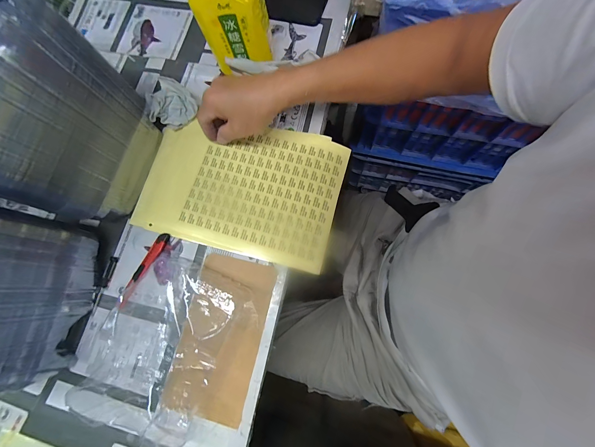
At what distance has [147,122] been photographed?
40.8 centimetres

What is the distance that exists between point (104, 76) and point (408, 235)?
49.5 centimetres

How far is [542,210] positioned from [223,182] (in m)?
0.377

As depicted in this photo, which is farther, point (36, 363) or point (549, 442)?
point (36, 363)

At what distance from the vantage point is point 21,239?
281mm

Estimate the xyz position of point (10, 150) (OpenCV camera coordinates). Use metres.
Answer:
(-0.275, -0.070, 0.248)

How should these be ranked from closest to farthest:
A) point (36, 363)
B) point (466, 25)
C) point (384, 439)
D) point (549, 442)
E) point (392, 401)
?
point (549, 442) < point (466, 25) < point (36, 363) < point (392, 401) < point (384, 439)

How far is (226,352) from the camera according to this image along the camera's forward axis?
1.151ft

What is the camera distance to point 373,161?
0.804 m

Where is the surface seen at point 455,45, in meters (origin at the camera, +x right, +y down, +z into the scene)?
(0.175, -0.197, 0.287)

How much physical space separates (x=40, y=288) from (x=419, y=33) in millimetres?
536

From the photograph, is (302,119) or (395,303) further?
(302,119)

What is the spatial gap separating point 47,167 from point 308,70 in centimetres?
31.8

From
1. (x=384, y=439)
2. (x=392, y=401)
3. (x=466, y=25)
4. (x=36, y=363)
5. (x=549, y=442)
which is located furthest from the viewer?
(x=384, y=439)

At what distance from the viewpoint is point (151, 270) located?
39.2cm

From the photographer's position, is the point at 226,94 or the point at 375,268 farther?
the point at 375,268

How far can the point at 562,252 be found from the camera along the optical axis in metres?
0.162

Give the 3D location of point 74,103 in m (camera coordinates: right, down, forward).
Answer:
(-0.254, -0.136, 0.294)

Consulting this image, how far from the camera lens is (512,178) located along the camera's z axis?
0.697 ft

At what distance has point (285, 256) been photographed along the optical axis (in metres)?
0.377

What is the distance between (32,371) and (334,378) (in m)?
0.452

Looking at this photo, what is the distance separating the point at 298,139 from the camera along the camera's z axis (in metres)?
0.423

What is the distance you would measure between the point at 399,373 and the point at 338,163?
0.372 metres
